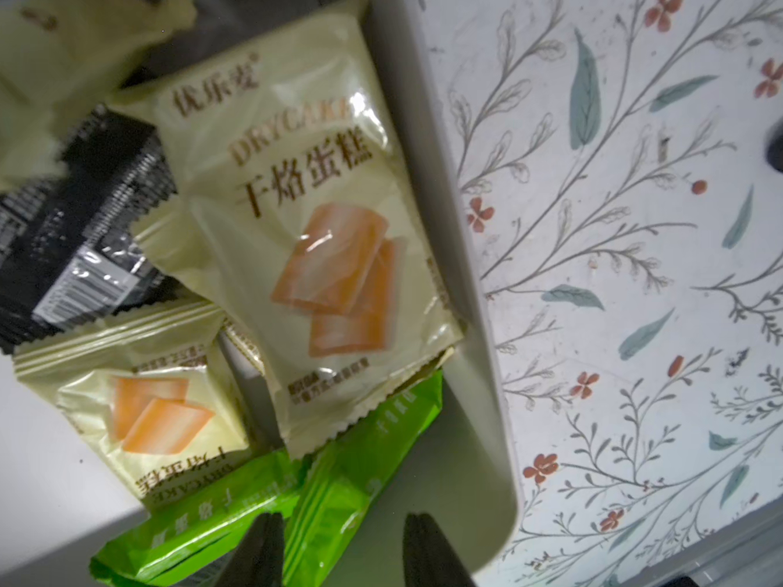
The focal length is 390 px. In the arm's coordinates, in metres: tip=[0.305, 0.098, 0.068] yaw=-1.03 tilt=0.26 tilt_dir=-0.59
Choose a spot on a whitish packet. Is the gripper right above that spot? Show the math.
Whitish packet: at (285, 229)
Spot straight below the gripper: (340, 496)
Offset right in the picture ~ -0.011 m
Offset up in the picture ~ 0.067 m
Picture right, in the arm's axes = (cos(yaw), sin(yaw)) = (cos(-1.03), sin(-1.03)) = (0.515, -0.857)
Picture up, in the arm's axes = (-sin(yaw), cos(yaw)) = (0.857, 0.515)
Move = offset right * picture right + offset up * picture up = -0.011 * (0.515, -0.857) + 0.067 * (0.857, 0.515) = (0.052, 0.044) m
New position = tip + move = (0.305, 0.098) + (0.052, 0.044) = (0.357, 0.142) m
Distance to move = sqrt(0.052**2 + 0.044**2) = 0.068 m
Lined up (within 0.02 m)? 0.068 >= 0.02, so no
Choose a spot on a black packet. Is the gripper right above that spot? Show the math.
Black packet: at (41, 266)
Spot straight below the gripper: (340, 496)
Offset right in the picture ~ -0.069 m
Offset up in the picture ~ 0.056 m
Picture right, in the arm's axes = (cos(yaw), sin(yaw)) = (cos(-1.03), sin(-1.03)) = (0.515, -0.857)
Picture up, in the arm's axes = (-sin(yaw), cos(yaw)) = (0.857, 0.515)
Move = offset right * picture right + offset up * picture up = -0.069 * (0.515, -0.857) + 0.056 * (0.857, 0.515) = (0.012, 0.088) m
New position = tip + move = (0.305, 0.098) + (0.012, 0.088) = (0.317, 0.186) m
Distance to move = sqrt(0.012**2 + 0.088**2) = 0.089 m
Lined up (within 0.02 m)? 0.089 >= 0.02, so no
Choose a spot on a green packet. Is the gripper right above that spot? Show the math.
Green packet: at (177, 549)
Spot straight below the gripper: (340, 496)
Offset right in the picture ~ -0.049 m
Offset up in the picture ~ -0.029 m
Picture right, in the arm's axes = (cos(yaw), sin(yaw)) = (cos(-1.03), sin(-1.03)) = (0.515, -0.857)
Picture up, in the arm's axes = (-sin(yaw), cos(yaw)) = (0.857, 0.515)
Move = offset right * picture right + offset up * picture up = -0.049 * (0.515, -0.857) + (-0.029) * (0.857, 0.515) = (-0.050, 0.027) m
New position = tip + move = (0.305, 0.098) + (-0.050, 0.027) = (0.255, 0.125) m
Distance to move = sqrt((-0.050)**2 + 0.027**2) = 0.057 m
Lined up (within 0.02 m)? 0.057 >= 0.02, so no
